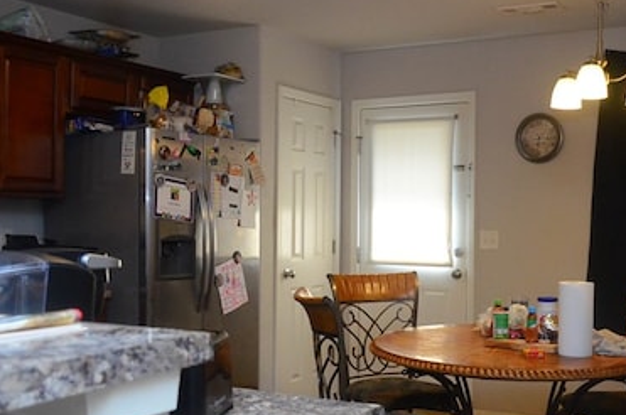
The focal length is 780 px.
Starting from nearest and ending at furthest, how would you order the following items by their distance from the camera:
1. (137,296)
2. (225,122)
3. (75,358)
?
(75,358) → (137,296) → (225,122)

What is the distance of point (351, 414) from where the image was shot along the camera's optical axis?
51.0 inches

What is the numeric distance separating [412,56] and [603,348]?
2.92m

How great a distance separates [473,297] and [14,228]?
8.96ft

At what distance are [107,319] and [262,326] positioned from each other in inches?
39.9

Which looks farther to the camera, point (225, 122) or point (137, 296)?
point (225, 122)

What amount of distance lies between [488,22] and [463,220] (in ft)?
4.20

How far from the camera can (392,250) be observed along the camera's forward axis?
5346 mm

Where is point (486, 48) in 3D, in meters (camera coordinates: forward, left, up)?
(4.98, -1.12, 1.03)

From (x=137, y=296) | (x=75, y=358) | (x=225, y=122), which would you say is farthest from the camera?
(x=225, y=122)

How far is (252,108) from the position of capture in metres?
4.84

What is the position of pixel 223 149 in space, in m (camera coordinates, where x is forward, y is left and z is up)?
(4.47, 0.49, 0.32)

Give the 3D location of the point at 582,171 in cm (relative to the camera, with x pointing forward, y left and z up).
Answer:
(464, -165, 22)

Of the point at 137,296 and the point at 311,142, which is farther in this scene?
the point at 311,142

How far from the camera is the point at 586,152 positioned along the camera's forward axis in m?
4.63

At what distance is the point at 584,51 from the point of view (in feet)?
15.3

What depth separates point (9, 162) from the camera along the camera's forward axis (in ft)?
13.1

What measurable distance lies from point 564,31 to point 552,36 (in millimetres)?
91

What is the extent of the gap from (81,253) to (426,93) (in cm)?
246

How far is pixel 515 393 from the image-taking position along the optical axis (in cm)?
482

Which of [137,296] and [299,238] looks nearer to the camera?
[137,296]

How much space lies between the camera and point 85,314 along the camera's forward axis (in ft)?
5.56

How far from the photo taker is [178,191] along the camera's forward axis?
13.6 ft
